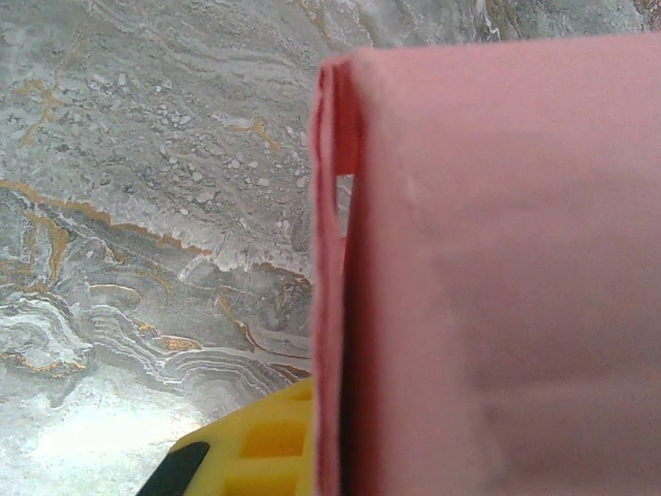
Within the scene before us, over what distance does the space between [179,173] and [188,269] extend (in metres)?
0.035

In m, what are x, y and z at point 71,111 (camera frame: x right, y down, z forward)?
(-0.084, -0.044, 0.127)

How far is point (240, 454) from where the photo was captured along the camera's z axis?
6.1 cm

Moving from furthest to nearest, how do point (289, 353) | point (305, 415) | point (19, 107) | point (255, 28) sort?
point (289, 353), point (255, 28), point (19, 107), point (305, 415)

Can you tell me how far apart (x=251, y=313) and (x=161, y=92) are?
0.285 ft

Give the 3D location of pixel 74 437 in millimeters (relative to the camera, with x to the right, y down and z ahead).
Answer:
(-91, 66, 140)

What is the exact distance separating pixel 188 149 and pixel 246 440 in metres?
0.109

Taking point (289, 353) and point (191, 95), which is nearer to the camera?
point (191, 95)

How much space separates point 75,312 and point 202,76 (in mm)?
92

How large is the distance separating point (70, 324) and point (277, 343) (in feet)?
0.244

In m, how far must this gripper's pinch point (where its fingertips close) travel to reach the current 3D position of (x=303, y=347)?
0.083

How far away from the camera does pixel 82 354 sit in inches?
5.42

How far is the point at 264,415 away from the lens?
0.234ft

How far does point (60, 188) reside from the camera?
0.422ft

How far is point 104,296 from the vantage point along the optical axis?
0.138 metres

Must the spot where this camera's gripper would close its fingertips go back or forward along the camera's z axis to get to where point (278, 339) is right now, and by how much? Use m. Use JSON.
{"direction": "forward", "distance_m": 0.075}

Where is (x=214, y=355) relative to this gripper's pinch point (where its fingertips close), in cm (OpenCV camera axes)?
(-4.9, 0.7, 6.5)

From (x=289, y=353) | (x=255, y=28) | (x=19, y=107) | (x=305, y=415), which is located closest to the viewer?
(x=305, y=415)

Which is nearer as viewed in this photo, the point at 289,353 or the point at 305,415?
the point at 305,415

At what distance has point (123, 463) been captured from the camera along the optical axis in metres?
0.148

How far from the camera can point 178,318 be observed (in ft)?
0.492

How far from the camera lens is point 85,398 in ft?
0.459

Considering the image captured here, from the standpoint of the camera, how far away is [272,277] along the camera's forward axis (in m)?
0.163

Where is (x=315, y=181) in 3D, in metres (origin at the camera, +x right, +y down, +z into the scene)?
(-0.008, -0.027, 0.165)

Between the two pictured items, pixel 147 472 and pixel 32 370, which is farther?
pixel 147 472

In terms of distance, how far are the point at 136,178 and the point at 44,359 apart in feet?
0.221

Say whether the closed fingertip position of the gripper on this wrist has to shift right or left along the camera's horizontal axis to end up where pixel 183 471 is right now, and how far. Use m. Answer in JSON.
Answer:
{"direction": "left", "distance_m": 0.023}
